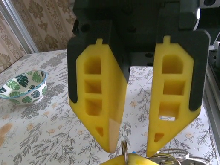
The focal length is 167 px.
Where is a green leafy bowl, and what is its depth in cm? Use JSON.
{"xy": [24, 87], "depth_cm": 46.8}
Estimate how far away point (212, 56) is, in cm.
42.6
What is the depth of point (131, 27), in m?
0.105
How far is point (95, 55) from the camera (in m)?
0.093
